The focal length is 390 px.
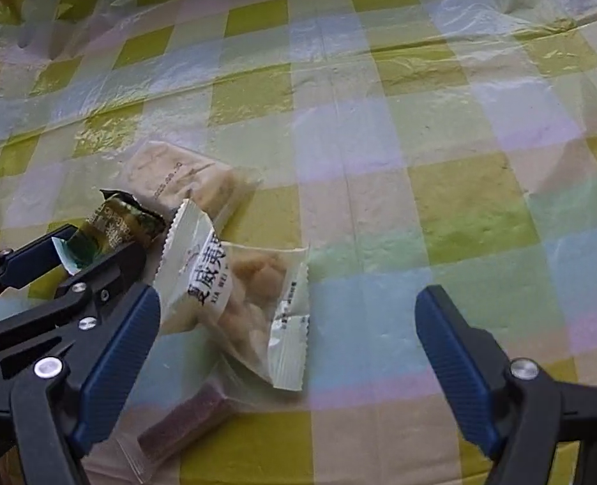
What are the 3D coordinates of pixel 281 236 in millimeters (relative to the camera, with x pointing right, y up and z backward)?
(-8, 3, -187)

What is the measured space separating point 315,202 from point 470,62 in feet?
0.47

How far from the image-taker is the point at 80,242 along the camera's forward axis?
18.6 centimetres

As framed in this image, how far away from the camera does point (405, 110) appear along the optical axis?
0.689 ft

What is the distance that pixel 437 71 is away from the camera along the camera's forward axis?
22.1 centimetres

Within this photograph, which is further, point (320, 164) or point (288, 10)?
point (288, 10)

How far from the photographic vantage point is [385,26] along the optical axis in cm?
25.5

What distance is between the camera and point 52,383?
0.07m

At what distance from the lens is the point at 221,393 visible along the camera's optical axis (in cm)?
14.7

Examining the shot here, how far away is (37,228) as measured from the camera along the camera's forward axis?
0.22 metres

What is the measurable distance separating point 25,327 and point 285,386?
10.1 cm

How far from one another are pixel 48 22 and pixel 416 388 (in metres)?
0.49

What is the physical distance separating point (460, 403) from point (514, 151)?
0.15m

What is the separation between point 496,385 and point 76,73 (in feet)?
1.35

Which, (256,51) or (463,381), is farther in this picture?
(256,51)

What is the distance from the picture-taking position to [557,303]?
0.14 m

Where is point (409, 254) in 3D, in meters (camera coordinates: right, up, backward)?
(0.049, -0.006, -0.170)

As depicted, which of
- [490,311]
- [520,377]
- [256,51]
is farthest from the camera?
[256,51]

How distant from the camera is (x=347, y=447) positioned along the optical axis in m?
0.14

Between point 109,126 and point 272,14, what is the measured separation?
6.55 inches

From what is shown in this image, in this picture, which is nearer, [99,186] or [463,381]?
[463,381]

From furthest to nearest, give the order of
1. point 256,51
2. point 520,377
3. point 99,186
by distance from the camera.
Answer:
point 256,51
point 99,186
point 520,377

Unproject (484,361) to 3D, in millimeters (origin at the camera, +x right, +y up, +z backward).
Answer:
(42, -28, -79)
